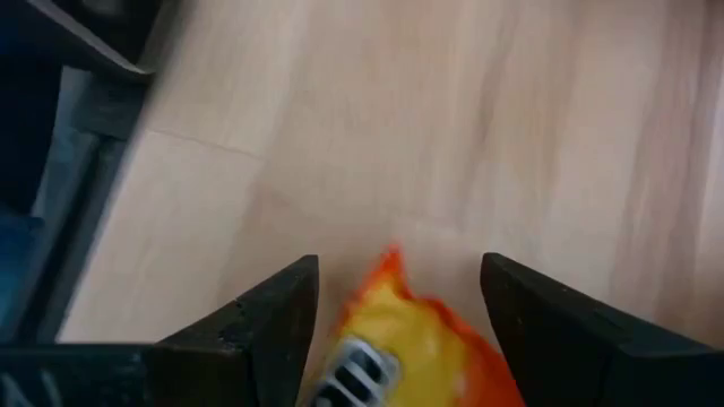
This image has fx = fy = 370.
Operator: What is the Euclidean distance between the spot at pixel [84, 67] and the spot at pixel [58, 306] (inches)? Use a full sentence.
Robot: The spot at pixel [58, 306] lies at a distance from the spot at pixel [84, 67] of about 3.0 in.
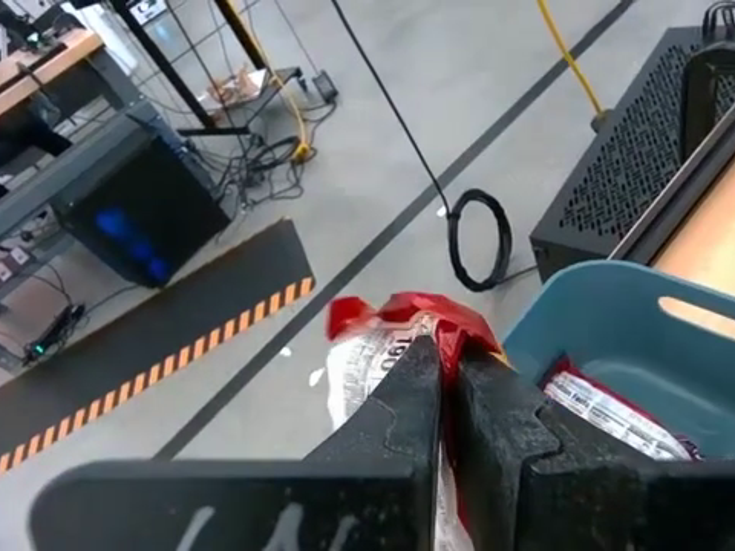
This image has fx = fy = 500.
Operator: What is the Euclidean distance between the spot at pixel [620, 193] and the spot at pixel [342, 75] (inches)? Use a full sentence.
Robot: The spot at pixel [342, 75] lies at a distance from the spot at pixel [620, 193] of about 93.4 in.
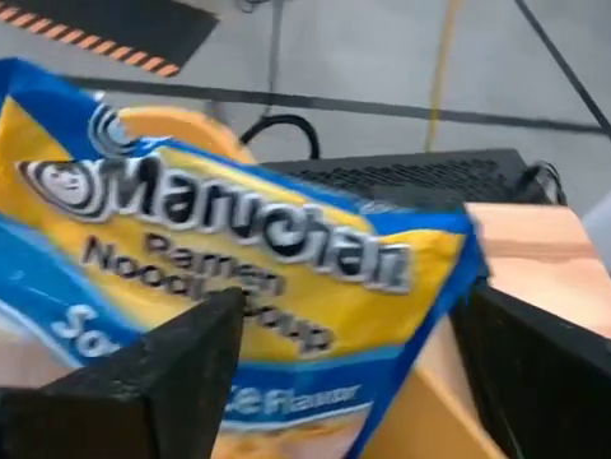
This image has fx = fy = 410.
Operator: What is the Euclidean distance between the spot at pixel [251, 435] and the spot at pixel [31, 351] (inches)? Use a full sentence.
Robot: The spot at pixel [31, 351] lies at a distance from the spot at pixel [251, 435] of about 2.5 in.
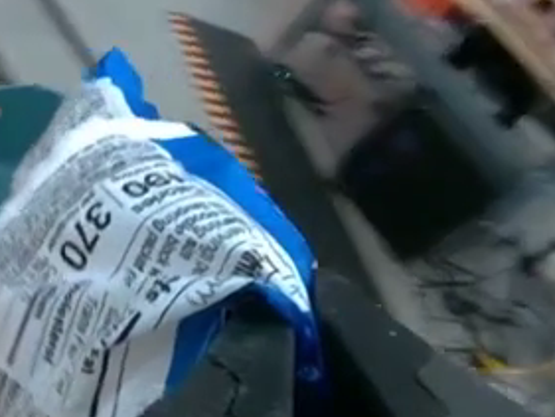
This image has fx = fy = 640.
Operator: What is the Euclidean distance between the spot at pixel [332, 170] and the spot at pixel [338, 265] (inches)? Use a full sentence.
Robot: The spot at pixel [338, 265] lies at a distance from the spot at pixel [332, 170] of about 19.5 in.
